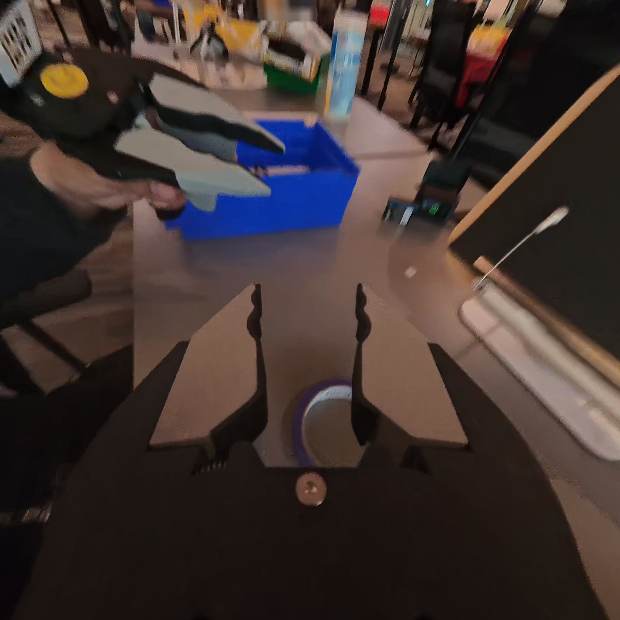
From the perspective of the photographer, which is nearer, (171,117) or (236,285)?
(171,117)

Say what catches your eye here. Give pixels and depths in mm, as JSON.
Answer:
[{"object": "blue bin", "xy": [288, 198], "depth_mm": 392}]

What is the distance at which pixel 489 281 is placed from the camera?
285 millimetres

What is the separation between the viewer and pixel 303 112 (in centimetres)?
82.8

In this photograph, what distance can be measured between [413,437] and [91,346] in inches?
52.83

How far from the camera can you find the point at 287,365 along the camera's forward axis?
302 millimetres

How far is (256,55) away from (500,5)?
4.179 m

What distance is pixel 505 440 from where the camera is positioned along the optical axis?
62 mm

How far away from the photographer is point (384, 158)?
68.0 cm

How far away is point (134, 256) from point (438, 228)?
531mm

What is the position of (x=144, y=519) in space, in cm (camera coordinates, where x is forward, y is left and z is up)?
(4.5, 2.9, -3.7)

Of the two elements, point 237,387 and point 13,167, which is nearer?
point 237,387

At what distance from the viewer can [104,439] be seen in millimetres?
61

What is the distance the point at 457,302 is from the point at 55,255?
0.492 metres

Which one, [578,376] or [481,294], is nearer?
[578,376]

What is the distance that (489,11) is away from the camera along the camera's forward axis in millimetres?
3305

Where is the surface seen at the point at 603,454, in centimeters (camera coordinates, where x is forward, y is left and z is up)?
(27.3, -30.8, -15.1)

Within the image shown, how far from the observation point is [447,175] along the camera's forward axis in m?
0.496
